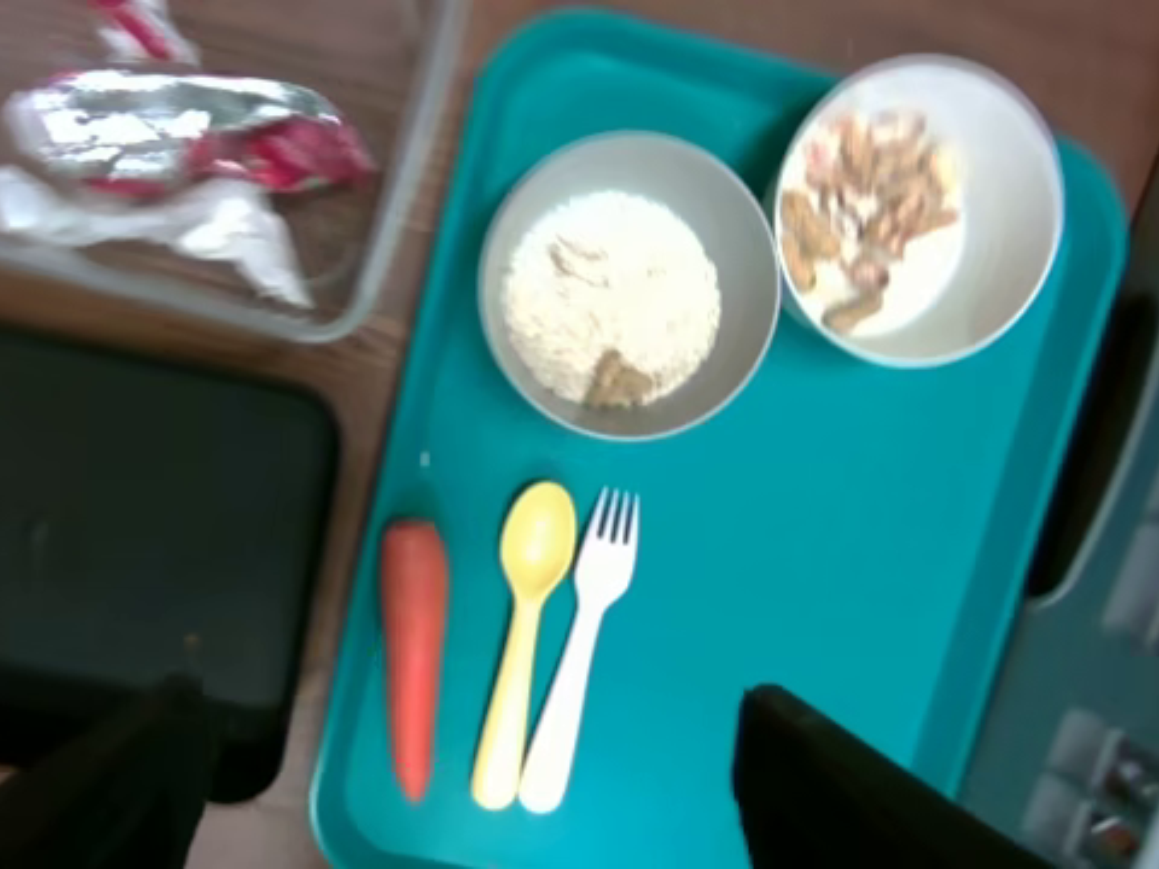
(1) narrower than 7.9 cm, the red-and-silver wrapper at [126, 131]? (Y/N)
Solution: Y.
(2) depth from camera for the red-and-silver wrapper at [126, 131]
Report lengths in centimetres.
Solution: 29.2 cm.
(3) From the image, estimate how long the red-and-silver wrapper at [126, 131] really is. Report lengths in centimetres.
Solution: 13.5 cm.
